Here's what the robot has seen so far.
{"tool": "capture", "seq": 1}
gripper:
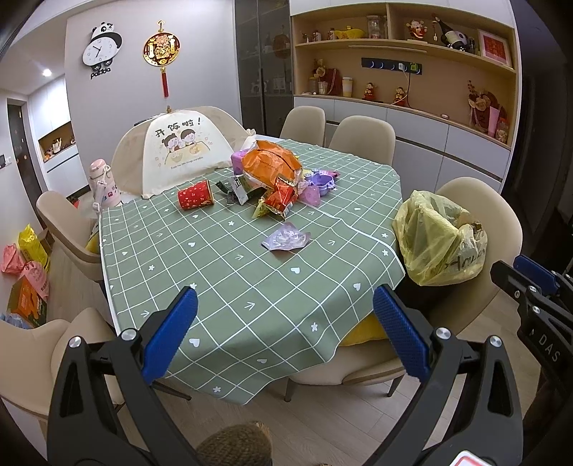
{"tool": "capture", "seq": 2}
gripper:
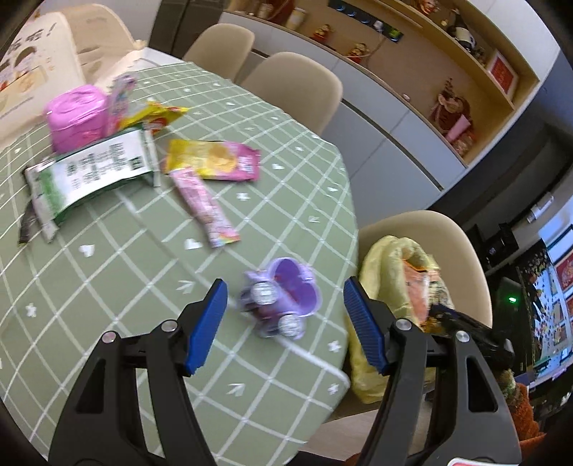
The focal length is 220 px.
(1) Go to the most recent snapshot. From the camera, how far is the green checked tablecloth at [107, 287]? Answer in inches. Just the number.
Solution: 5.9
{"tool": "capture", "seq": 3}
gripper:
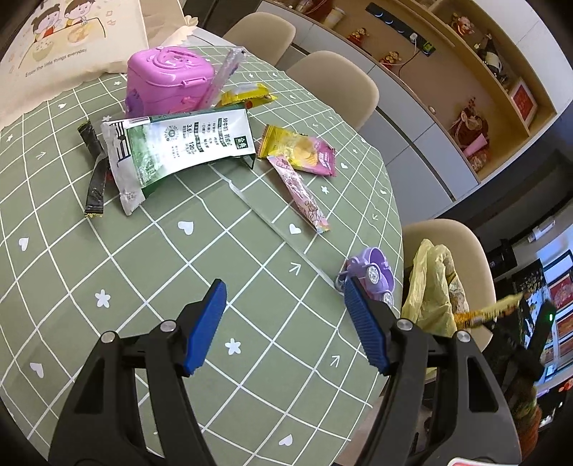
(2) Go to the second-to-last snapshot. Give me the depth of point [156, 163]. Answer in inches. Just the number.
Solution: 9.8
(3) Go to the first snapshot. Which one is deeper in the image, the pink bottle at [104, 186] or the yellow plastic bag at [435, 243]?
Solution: pink bottle
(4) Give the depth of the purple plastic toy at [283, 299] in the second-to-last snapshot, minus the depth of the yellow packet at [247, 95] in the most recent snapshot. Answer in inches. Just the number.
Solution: -1.2
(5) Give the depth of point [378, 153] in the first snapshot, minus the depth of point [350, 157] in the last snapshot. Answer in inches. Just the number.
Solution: 25.4
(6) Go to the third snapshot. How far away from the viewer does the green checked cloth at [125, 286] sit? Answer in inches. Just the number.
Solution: 5.3
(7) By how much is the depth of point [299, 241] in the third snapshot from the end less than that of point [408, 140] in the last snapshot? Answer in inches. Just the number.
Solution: 21.1
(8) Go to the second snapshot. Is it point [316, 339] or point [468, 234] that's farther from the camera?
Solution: point [468, 234]
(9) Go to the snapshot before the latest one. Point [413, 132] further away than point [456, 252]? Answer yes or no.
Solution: yes
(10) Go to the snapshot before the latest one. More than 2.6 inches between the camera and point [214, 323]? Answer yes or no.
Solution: yes
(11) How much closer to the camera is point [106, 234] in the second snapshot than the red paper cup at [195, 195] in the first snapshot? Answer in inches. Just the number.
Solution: 13.3
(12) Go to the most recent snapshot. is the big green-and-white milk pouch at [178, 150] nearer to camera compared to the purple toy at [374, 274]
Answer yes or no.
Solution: yes
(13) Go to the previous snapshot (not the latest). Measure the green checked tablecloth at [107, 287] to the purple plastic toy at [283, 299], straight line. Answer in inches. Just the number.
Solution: 6.5
